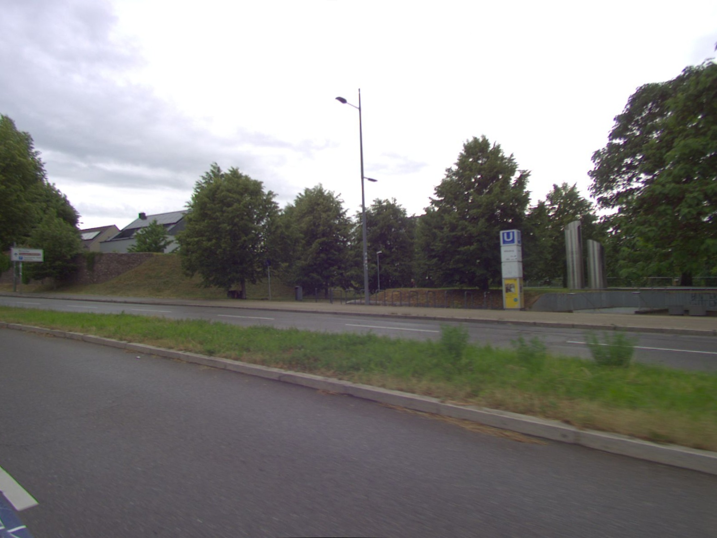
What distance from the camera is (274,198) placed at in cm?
3108

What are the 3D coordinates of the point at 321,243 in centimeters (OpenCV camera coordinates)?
(-273, -182, 3327)

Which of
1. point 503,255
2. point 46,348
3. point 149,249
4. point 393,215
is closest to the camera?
point 46,348

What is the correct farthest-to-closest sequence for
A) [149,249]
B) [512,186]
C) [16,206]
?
[149,249] → [512,186] → [16,206]

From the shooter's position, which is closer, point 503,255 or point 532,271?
point 503,255

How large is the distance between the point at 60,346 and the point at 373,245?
1261 inches

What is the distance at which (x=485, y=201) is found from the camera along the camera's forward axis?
22.6 metres

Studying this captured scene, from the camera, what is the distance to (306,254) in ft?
112

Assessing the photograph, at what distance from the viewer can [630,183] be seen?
103ft

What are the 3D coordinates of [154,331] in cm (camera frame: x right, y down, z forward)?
(-477, 143, 1023)

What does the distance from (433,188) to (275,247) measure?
33.3 ft

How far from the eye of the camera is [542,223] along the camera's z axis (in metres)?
23.8

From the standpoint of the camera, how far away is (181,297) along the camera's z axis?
3342 cm

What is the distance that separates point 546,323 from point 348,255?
2098 centimetres

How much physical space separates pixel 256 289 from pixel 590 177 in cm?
2679

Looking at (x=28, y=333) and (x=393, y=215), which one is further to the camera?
(x=393, y=215)

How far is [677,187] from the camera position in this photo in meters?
16.7

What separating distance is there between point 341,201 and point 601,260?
1882 centimetres

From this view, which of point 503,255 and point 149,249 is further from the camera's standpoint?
point 149,249

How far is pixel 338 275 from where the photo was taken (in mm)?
33526

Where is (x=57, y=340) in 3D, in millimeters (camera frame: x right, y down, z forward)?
(-7145, 1644, 10262)

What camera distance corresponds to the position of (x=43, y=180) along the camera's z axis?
18232 mm

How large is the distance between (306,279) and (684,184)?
22827mm
